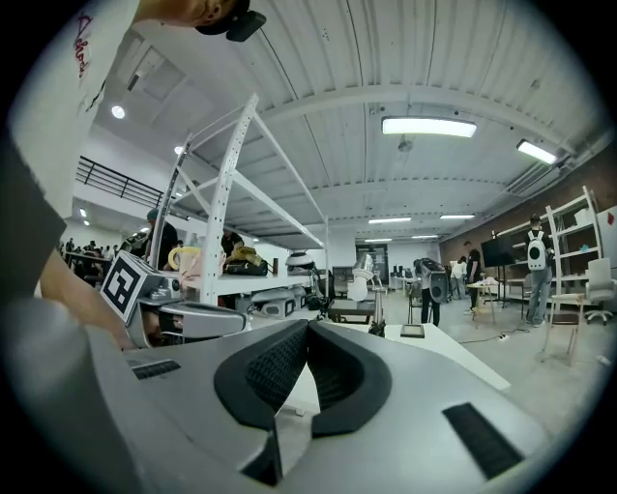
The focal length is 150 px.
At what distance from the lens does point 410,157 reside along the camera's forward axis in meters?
1.895

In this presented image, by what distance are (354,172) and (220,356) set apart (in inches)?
116.95

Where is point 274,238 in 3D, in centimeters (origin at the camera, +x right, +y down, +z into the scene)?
(-37.0, -9.4, 154.1)

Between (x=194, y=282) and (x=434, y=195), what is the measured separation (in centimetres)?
457.8

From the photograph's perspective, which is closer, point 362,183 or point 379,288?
point 379,288

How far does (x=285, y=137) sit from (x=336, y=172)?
3.781ft

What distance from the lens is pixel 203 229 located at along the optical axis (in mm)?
4503

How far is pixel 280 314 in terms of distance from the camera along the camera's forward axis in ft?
3.820

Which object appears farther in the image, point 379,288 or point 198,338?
point 379,288

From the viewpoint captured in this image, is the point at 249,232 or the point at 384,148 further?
the point at 384,148

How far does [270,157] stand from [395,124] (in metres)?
1.334

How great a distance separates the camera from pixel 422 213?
397.9cm

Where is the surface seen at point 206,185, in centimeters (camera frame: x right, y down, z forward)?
(-45.2, -27.4, 54.0)

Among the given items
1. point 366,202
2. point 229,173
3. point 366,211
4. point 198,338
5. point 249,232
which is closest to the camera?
point 198,338

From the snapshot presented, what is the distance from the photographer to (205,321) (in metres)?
0.138

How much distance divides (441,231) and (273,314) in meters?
6.238

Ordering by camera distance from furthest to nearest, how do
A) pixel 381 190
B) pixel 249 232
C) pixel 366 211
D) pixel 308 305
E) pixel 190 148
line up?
pixel 366 211
pixel 381 190
pixel 308 305
pixel 249 232
pixel 190 148

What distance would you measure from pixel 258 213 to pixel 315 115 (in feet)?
5.000

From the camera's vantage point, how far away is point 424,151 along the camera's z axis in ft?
5.604

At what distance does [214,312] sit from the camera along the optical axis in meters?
0.154

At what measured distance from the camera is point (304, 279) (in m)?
1.178

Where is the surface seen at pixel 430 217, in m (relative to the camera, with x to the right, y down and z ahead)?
(4.005, -0.944, 3.900)

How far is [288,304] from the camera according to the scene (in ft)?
4.237
